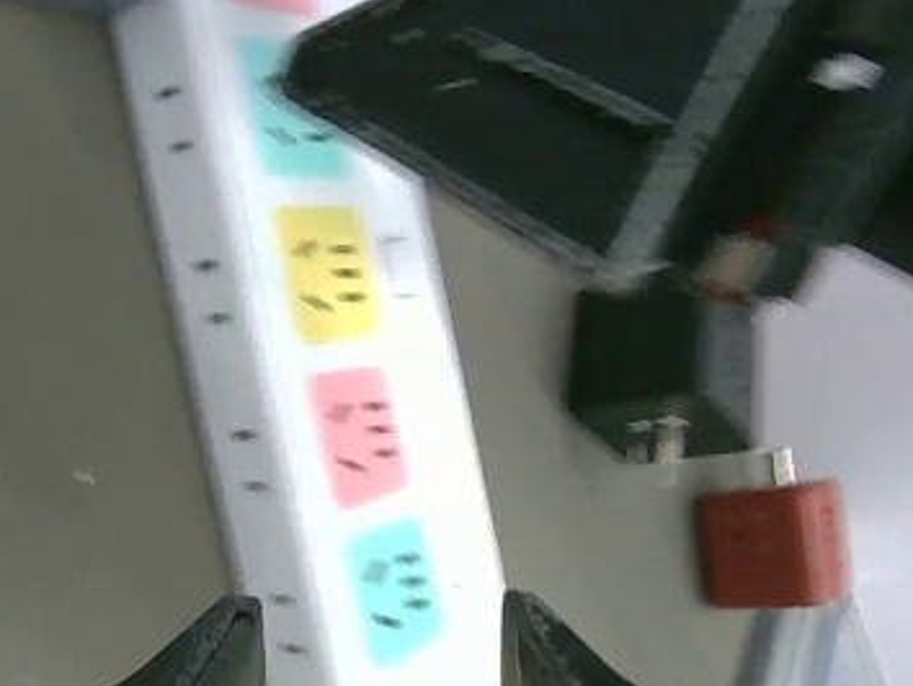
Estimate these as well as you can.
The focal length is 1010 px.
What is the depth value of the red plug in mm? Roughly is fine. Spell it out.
Four hundred sixty-three millimetres.
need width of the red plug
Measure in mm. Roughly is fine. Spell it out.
Sixty-eight millimetres.
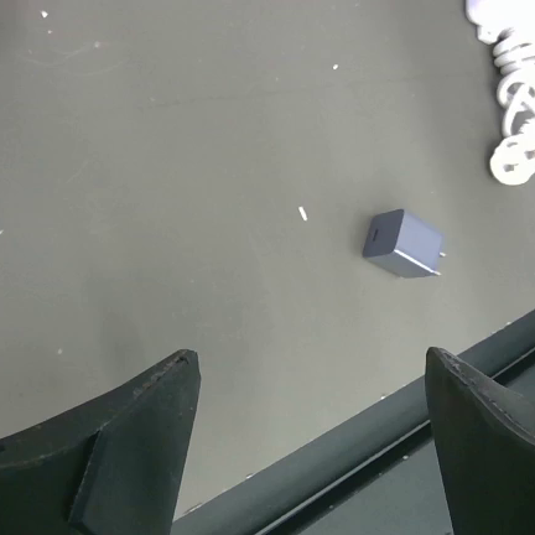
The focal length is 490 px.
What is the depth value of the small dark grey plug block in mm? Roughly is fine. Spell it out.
Two hundred sixty-six millimetres.
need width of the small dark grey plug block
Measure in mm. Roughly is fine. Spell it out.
Forty-four millimetres.
